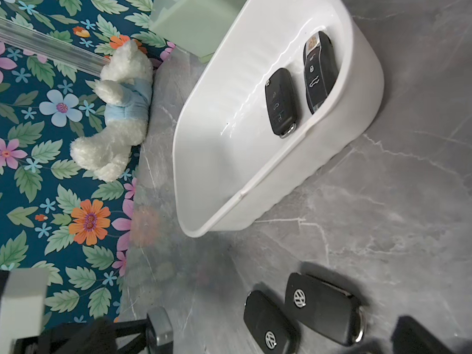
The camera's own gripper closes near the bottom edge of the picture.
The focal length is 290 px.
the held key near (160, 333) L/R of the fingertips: Left.
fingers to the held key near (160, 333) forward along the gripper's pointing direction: 81 millimeters.
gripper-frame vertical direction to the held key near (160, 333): Down.
